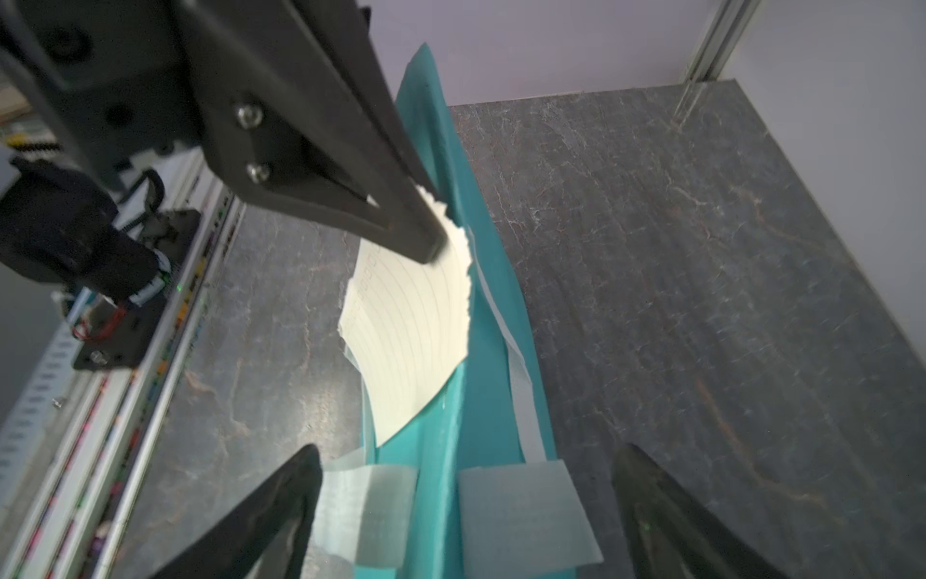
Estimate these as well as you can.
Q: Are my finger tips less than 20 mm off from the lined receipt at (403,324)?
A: Nope
